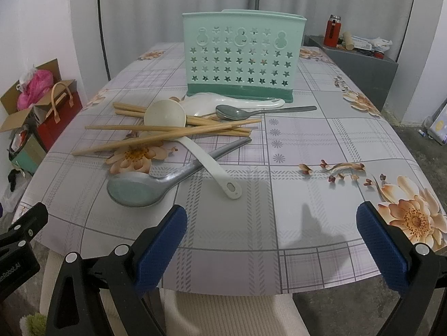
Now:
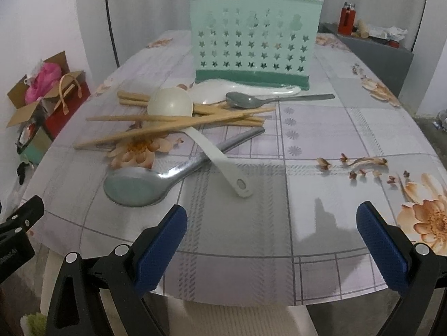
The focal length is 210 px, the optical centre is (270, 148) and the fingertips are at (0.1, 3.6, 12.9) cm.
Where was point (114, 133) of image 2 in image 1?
[112, 141]
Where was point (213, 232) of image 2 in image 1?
[206, 229]
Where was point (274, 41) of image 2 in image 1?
[260, 58]
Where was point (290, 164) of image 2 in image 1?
[274, 170]
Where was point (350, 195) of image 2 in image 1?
[329, 196]
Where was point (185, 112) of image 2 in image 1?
[179, 123]
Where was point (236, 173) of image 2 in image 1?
[226, 178]
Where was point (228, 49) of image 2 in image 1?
[218, 65]
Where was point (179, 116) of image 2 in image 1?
[174, 127]
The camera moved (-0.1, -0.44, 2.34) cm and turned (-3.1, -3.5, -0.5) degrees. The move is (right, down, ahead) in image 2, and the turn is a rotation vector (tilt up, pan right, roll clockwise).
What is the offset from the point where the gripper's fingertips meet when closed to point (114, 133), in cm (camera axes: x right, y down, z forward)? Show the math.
Match in image 1: (112, 141)
Lens distortion: too large to triangulate
Estimated depth: about 21.7 cm
Right of the camera: about -20.1 cm
Down from the camera: about -1.9 cm
From the fingertips = (right, down, depth) - fingertips = (-20.1, -1.9, 21.7) - (0.1, 3.6, 12.9) = (-20.2, -5.5, 8.8) cm
Between the fingers? no
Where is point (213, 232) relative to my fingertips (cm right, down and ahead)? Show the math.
Match in image 1: (206, 229)
Lens distortion: large, but it mostly cancels out here
Without the rotation = (206, 229) rotated by (3.1, 3.5, 0.5) degrees = (220, 215)
Parallax in y = 215 - 232 = -17 px
Pixels from centre = 215 - 148 = 67 px
Depth = (focal length * move down - pixels from centre * move ahead) / parallax = (210 * (-0.44) - 67 * 2.34) / (-17) = (-92.4 - 156.78) / (-17) = -249.18 / (-17) = 14.7 cm
Right of the camera: about -4.3 cm
Down from the camera: about 6.3 cm
From the fingertips = (right, down, depth) - fingertips = (-4.3, 6.3, 14.7) - (0.1, 3.6, 12.9) = (-4.4, 2.7, 1.8) cm
Between the fingers? no
